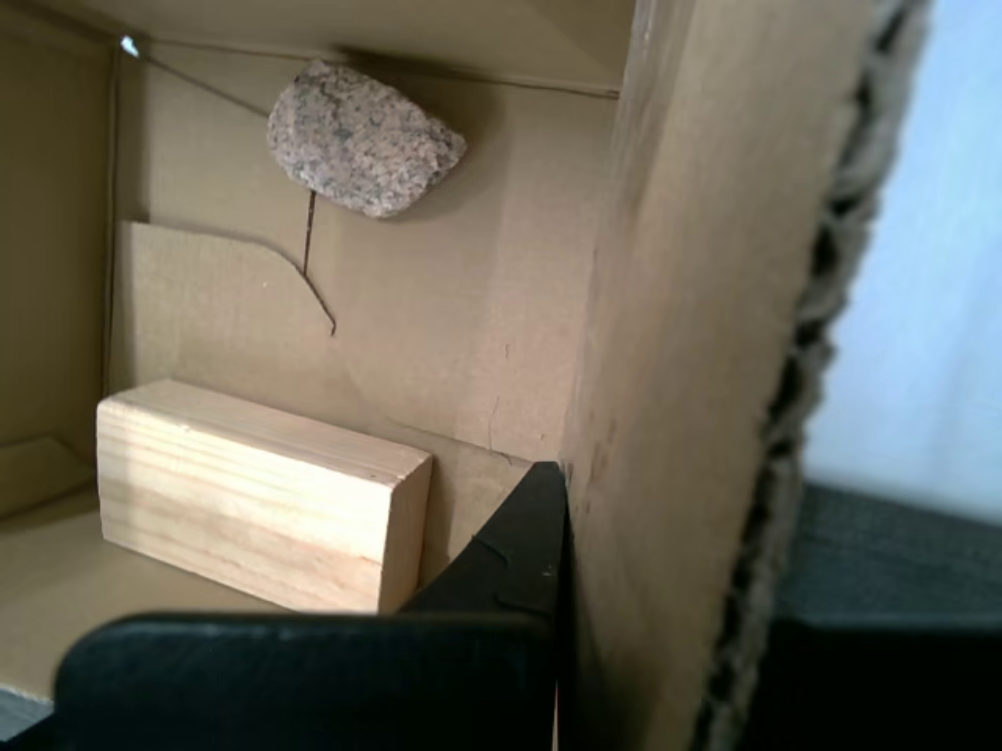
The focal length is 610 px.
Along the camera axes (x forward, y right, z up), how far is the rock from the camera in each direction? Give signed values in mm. 191, -53, 78
